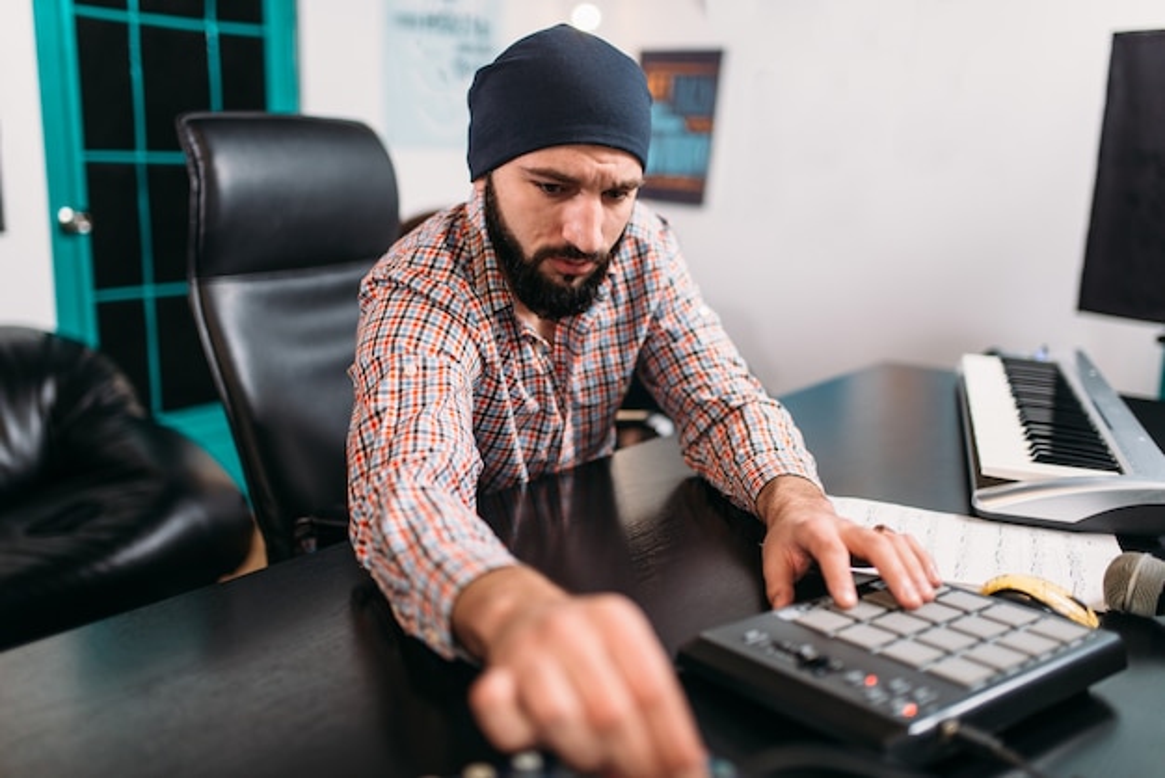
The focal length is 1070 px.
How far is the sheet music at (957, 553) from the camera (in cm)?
104.5
